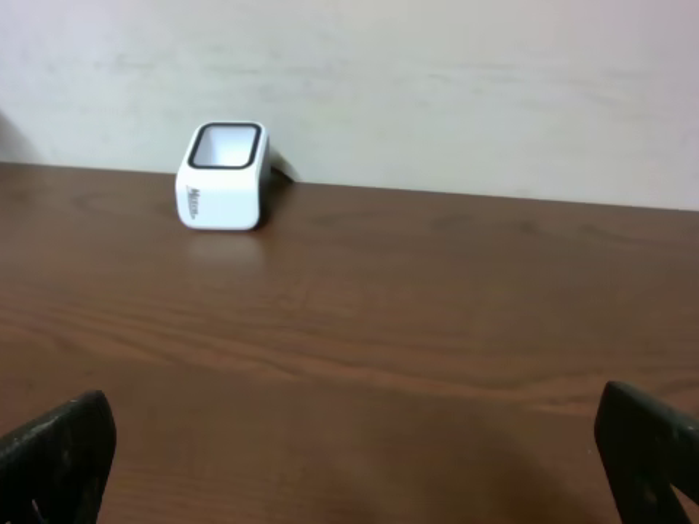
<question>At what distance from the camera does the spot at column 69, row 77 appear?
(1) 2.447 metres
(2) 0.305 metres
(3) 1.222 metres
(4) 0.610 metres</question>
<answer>(4) 0.610 metres</answer>
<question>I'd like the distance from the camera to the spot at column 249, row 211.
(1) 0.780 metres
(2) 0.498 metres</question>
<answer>(2) 0.498 metres</answer>
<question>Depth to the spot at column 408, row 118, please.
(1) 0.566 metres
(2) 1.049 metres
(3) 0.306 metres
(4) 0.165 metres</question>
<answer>(1) 0.566 metres</answer>
